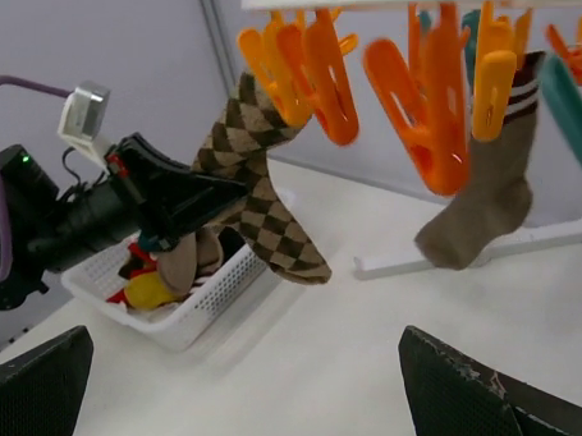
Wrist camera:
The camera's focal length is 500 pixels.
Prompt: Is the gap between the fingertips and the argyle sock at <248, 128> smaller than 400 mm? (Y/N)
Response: Y

